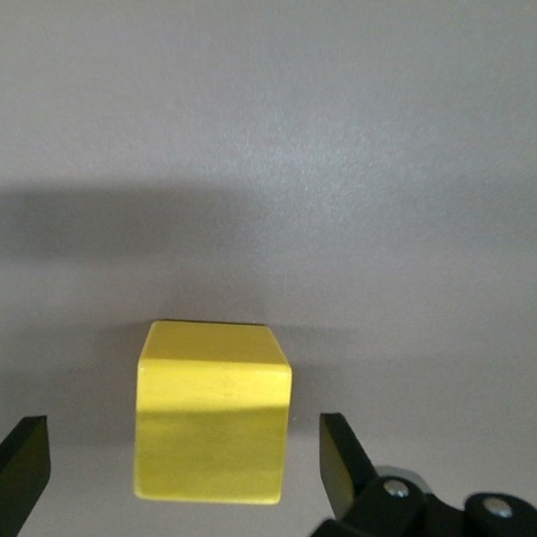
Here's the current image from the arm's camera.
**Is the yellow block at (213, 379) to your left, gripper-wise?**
No

